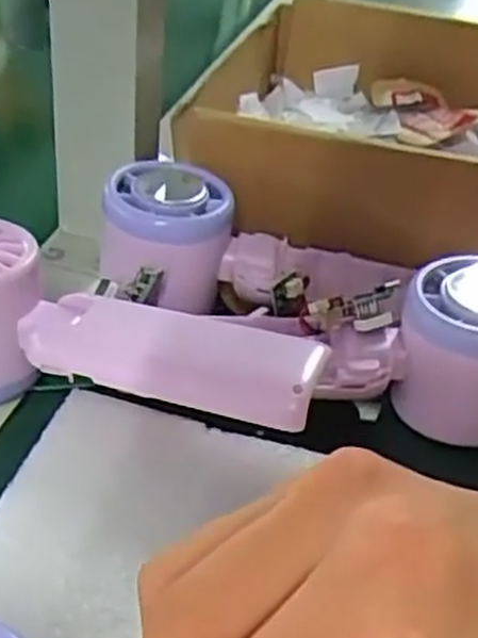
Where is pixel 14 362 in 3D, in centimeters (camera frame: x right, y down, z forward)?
(-8.4, 1.6, 30.6)

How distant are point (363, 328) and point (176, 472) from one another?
94 millimetres

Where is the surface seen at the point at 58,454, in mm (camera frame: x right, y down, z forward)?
(-64, 47, 284)

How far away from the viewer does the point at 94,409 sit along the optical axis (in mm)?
303

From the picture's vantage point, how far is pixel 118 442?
293 mm

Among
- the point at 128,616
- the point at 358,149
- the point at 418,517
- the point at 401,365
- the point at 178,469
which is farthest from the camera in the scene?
the point at 358,149

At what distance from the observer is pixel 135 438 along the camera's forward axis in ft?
0.974

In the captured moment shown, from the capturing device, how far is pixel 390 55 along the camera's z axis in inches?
21.55

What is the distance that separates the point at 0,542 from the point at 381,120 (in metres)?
0.352

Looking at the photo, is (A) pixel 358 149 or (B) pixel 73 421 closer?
(B) pixel 73 421

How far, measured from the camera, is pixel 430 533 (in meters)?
0.146

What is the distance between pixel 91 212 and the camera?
42.1 centimetres

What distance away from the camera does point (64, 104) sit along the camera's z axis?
1.338ft

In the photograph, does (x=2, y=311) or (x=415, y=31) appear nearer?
(x=2, y=311)

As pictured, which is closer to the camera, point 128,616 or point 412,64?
point 128,616

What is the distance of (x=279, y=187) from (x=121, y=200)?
78mm

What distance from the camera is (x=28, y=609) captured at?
9.20 inches

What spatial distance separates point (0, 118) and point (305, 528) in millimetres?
1610

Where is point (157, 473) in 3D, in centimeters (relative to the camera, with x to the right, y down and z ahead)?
(-2.9, 5.4, 28.5)

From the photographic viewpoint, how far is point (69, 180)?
42.2 centimetres

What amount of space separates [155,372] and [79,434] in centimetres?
4.0

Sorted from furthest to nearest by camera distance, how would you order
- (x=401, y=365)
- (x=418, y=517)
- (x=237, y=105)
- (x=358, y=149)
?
(x=237, y=105), (x=358, y=149), (x=401, y=365), (x=418, y=517)

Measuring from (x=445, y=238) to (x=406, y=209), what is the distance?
24mm
